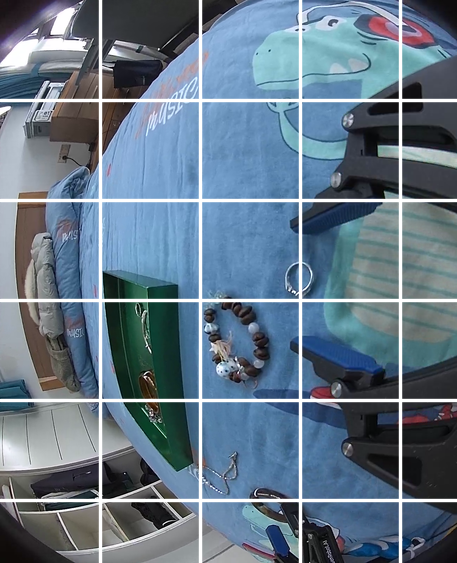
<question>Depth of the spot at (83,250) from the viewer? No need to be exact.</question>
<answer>Depth: 0.82 m.</answer>
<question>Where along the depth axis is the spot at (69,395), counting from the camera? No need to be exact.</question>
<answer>Its depth is about 1.34 m.</answer>
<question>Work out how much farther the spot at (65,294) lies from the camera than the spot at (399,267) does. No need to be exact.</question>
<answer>0.84 m, approximately.</answer>
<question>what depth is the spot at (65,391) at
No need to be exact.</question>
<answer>Roughly 1.31 m from the viewpoint.</answer>
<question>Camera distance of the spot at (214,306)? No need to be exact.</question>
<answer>The spot at (214,306) sits about 0.18 m away.</answer>
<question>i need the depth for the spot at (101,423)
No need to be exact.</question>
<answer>It's about 1.21 m away.</answer>
